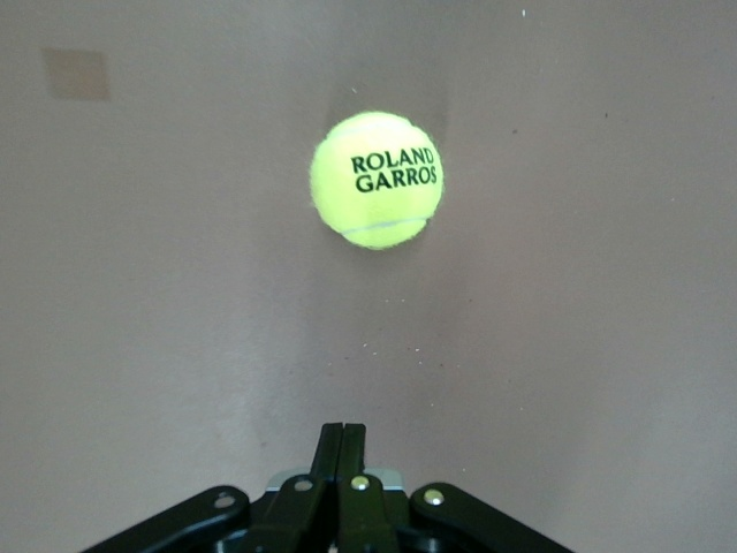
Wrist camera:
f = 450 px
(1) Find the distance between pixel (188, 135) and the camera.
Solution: 24.5 cm
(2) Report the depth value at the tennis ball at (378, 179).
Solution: 20.4 cm
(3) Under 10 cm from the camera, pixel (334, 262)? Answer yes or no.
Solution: No
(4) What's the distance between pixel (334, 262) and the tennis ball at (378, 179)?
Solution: 8.7 cm
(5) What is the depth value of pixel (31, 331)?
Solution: 27.4 cm
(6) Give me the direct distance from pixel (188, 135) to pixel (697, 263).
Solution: 34.0 cm
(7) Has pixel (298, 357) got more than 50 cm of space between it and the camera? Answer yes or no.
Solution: No
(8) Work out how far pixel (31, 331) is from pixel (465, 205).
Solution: 27.9 cm
